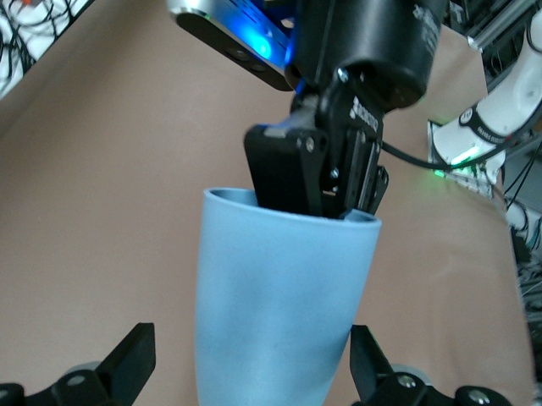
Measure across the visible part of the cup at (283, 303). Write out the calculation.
Physical span ≈ 7.4 cm
Edge pixels: (196, 295), (356, 310)
Apparent span = √((356 − 196)² + (310 − 295)²) = 161 px
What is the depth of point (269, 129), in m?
0.158
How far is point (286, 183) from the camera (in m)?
0.160
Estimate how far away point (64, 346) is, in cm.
46.6
